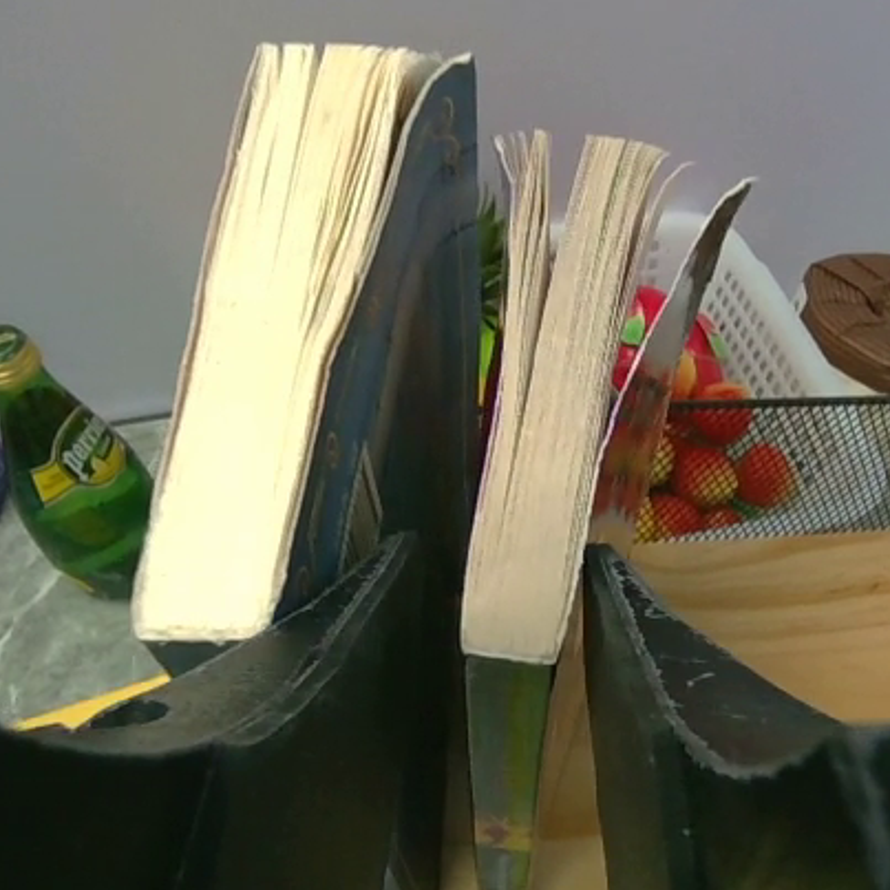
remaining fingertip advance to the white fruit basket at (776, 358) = 0.316 metres.
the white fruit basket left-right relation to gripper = Right.
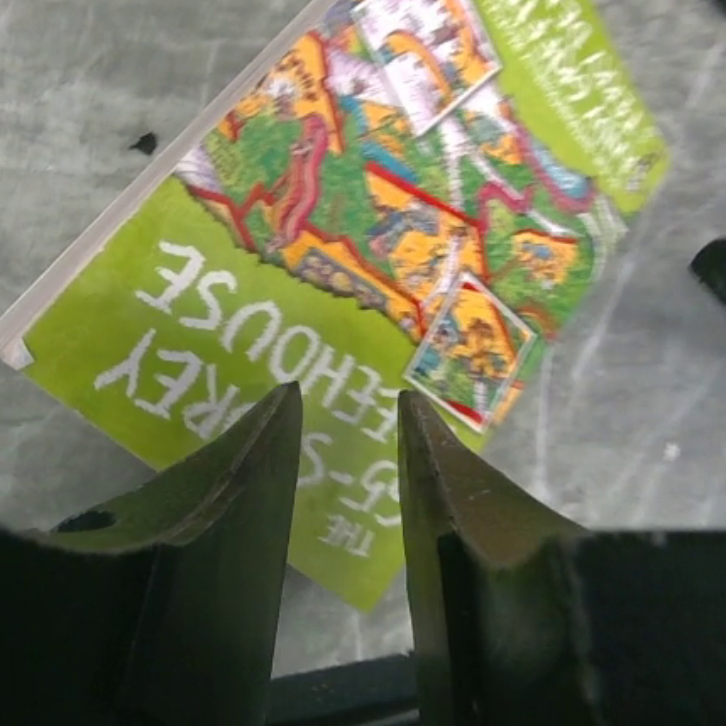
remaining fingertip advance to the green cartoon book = 0.060 metres.
